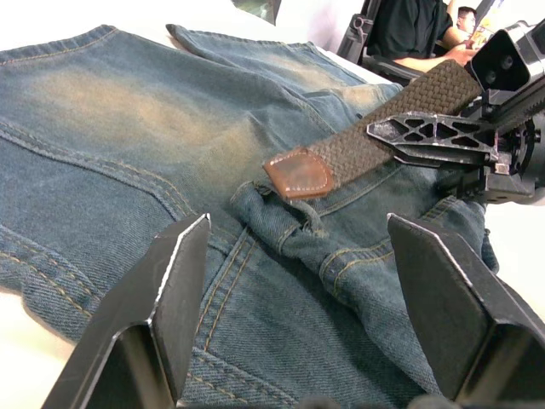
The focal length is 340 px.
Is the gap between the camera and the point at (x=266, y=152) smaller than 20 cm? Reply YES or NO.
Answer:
NO
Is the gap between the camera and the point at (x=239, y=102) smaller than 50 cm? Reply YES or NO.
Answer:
YES
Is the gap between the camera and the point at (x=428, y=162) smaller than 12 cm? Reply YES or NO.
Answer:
NO
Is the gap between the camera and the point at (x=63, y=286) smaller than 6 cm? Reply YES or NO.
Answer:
NO
